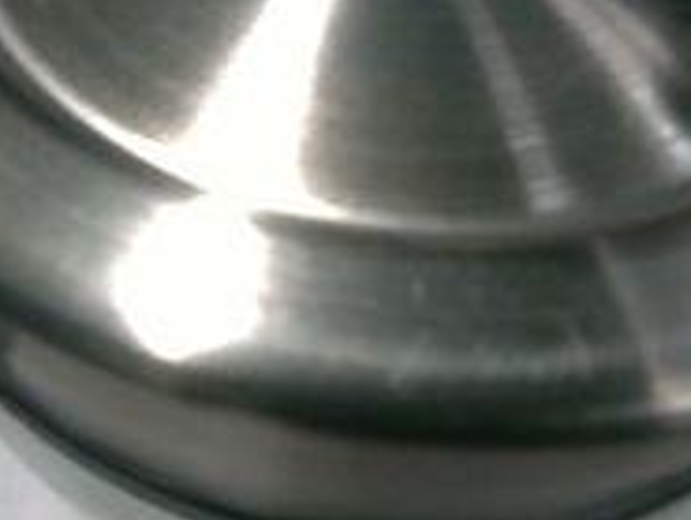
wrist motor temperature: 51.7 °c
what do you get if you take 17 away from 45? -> 45 minus 17 is 28.
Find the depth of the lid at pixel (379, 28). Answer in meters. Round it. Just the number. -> 0.07
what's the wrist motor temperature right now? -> 51.7 °c
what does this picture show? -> it's a blurry close-up of a round, shiny brushed-metal object, maybe a lid or a bowl, with bright light glaring off it.
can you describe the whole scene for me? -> a round, silvery metal object with curved, stepped rings fills nearly the whole view. a strong white glare shines off its left side, and fainter streaks of light run across the rest. a bit of pale surface shows in the bottom left corner, and the picture is quite blurry.
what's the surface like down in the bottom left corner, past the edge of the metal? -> it's a pale, whitish surface, though only a little of it shows.
